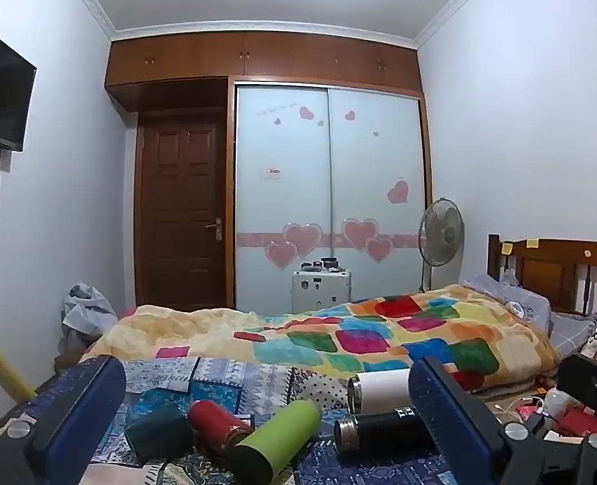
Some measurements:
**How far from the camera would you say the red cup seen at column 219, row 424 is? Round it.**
Roughly 41 centimetres.

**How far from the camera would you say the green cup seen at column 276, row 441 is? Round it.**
Roughly 37 centimetres.

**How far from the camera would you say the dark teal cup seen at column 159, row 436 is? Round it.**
Roughly 38 centimetres.

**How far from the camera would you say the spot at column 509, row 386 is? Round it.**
Roughly 88 centimetres.

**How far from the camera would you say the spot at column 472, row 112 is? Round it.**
Roughly 190 centimetres.

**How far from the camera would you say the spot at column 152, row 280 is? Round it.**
Roughly 286 centimetres.

